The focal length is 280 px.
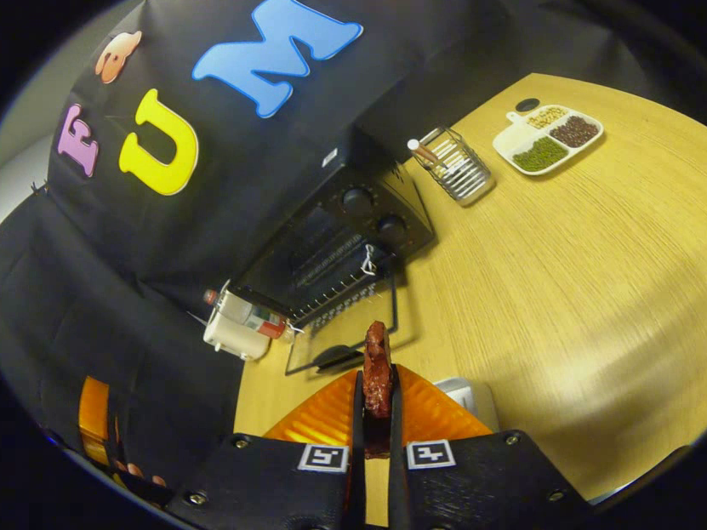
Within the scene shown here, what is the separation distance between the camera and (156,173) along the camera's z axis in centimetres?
63.3

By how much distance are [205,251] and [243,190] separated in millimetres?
304

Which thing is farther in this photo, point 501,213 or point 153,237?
point 153,237

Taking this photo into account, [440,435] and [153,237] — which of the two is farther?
[153,237]

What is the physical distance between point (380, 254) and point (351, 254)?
0.457 feet

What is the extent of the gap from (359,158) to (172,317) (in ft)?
3.438

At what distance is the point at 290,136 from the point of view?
0.583 metres

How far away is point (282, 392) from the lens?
1.598 ft

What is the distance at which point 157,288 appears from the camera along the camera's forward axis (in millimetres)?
933

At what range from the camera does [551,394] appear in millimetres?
156

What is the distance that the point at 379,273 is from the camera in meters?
0.393

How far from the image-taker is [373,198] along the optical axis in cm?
32.9

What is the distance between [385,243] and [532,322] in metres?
0.233

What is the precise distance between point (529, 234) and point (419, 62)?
19.18 inches

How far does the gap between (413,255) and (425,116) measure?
15.25 inches

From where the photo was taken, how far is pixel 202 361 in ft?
3.566

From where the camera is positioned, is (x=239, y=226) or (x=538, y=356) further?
(x=239, y=226)

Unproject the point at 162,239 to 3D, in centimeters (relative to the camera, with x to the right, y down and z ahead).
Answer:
(-68.1, -9.5, 79.5)

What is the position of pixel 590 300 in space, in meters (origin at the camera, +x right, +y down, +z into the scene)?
(0.203, 0.038, 0.169)

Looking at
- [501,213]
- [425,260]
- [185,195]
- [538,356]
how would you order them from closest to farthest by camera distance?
[538,356] < [501,213] < [425,260] < [185,195]

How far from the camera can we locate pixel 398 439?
0.242 ft

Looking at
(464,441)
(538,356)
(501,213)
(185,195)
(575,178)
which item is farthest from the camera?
(185,195)

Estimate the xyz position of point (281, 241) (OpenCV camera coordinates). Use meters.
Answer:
(-0.104, -0.038, 0.381)
